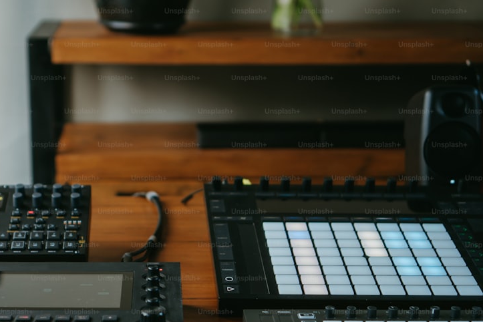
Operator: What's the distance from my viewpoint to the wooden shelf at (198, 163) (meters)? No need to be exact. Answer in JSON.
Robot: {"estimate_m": 2.2}
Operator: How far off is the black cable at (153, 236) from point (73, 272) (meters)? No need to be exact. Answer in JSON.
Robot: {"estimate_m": 0.2}
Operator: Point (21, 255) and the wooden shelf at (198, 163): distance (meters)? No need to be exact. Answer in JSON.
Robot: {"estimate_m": 1.0}
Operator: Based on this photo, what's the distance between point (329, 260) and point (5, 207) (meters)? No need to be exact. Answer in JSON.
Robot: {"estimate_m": 0.4}
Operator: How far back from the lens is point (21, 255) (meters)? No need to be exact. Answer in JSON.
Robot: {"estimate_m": 1.2}
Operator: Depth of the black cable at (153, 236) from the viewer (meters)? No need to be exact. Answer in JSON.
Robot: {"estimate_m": 1.3}
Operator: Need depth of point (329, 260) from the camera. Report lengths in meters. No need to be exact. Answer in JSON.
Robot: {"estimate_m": 1.2}
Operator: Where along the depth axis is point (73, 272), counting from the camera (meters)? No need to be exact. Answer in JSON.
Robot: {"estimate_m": 1.1}
